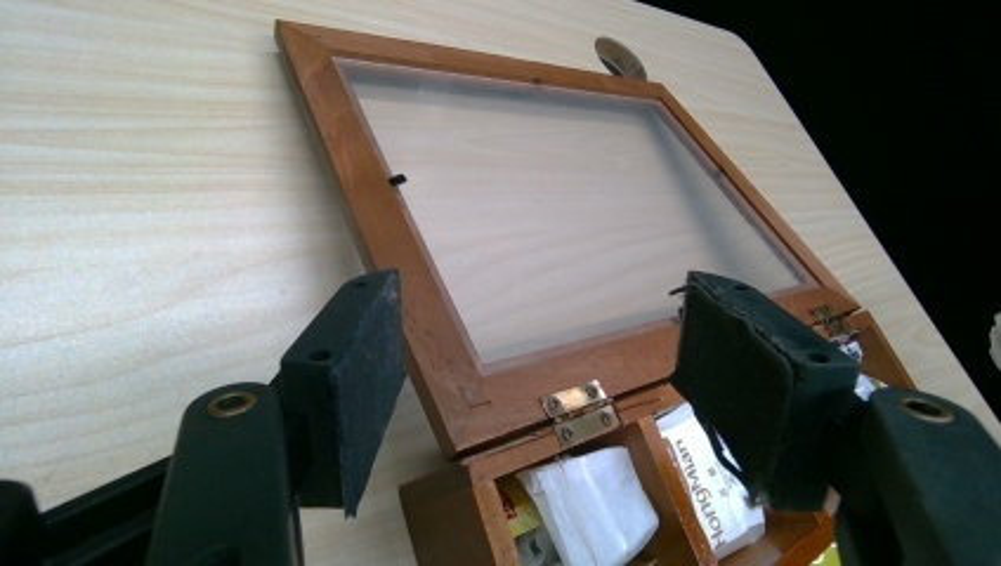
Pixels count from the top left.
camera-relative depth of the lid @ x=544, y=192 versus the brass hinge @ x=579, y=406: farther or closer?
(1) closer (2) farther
2
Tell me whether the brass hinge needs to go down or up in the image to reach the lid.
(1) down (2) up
2
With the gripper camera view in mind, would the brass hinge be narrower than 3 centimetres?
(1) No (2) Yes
2
